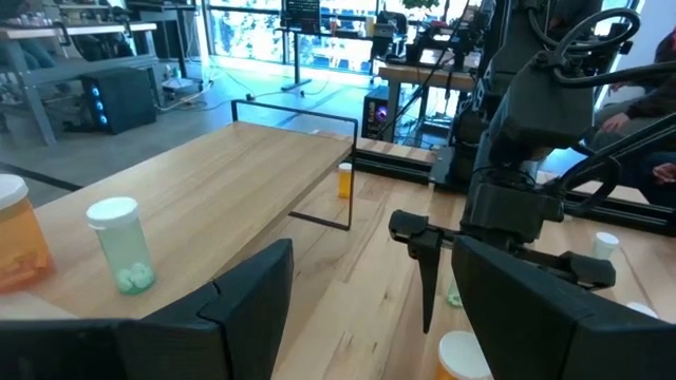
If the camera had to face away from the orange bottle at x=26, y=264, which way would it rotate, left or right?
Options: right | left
right
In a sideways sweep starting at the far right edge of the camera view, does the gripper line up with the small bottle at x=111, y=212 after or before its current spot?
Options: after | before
after
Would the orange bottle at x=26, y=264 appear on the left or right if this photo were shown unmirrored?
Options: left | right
left
